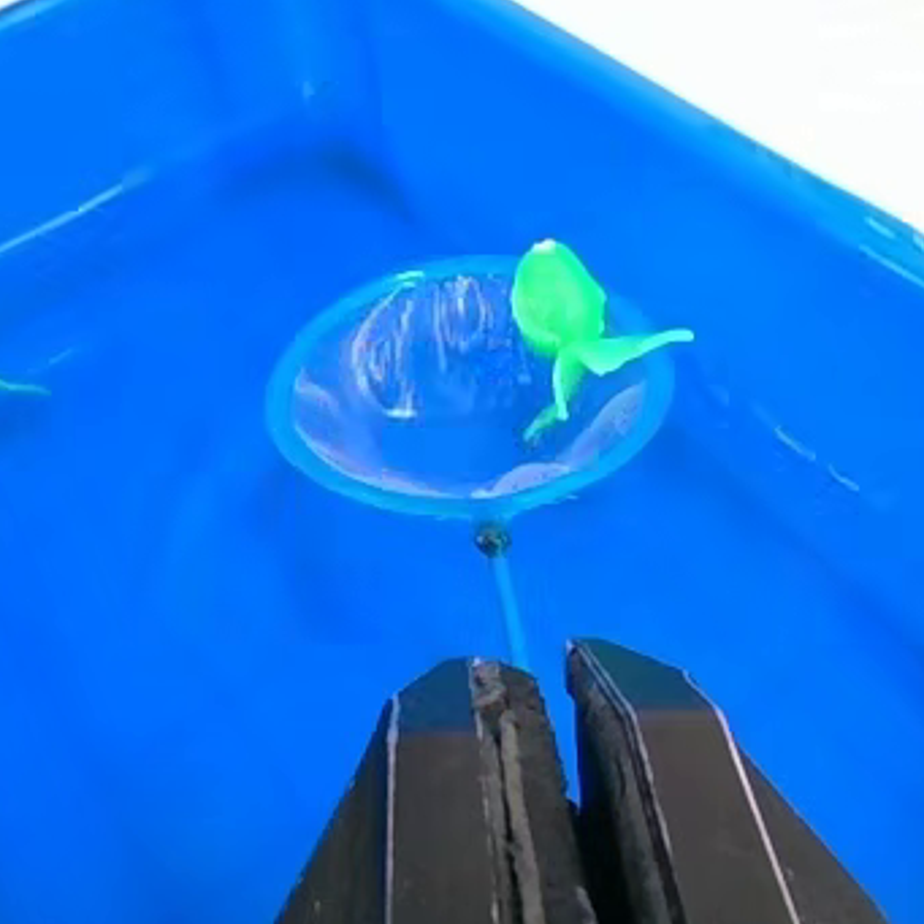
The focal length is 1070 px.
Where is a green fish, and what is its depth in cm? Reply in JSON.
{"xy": [551, 302], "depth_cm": 17.3}
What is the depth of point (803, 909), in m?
0.061
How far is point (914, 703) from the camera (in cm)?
18.1
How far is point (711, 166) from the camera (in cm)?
18.6
